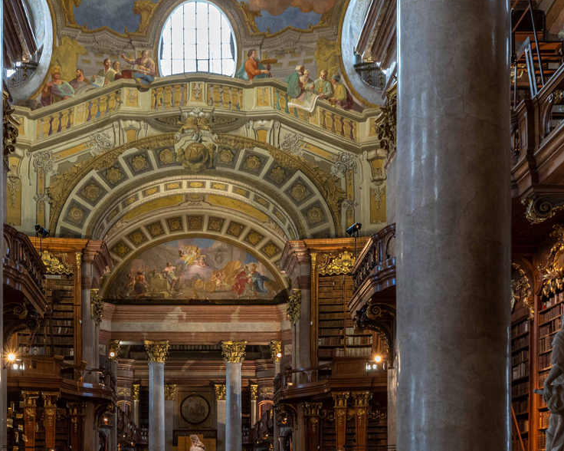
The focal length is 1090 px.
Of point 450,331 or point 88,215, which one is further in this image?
point 88,215

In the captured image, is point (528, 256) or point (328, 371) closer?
point (528, 256)

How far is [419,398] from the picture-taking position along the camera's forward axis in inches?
218

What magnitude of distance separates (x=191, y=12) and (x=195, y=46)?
2.66ft

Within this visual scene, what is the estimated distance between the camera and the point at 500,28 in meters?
5.92

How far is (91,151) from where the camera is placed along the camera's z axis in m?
25.9

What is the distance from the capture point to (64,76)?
24.9 metres

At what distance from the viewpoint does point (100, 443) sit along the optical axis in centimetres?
3381

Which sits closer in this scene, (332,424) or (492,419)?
(492,419)

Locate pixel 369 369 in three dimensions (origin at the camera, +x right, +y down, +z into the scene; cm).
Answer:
(180, 296, 2268)

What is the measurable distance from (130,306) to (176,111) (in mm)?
10933

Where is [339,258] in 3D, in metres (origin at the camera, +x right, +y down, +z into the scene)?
(1.36, 0.80, 26.31)

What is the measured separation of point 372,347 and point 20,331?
9.50m

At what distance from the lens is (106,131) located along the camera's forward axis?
1015 inches

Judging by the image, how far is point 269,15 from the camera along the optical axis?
83.7ft

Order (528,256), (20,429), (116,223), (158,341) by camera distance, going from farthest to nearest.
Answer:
1. (158,341)
2. (116,223)
3. (20,429)
4. (528,256)

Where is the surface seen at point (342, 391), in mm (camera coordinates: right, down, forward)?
(1296, 3550, 23554)

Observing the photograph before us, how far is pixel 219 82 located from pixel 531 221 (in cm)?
1531

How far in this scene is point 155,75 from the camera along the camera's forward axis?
25870mm

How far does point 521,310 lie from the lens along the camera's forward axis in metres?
13.6

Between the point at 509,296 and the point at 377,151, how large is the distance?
763 inches

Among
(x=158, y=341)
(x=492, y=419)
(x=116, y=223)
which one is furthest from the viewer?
(x=158, y=341)

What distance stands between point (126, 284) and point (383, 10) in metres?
20.4
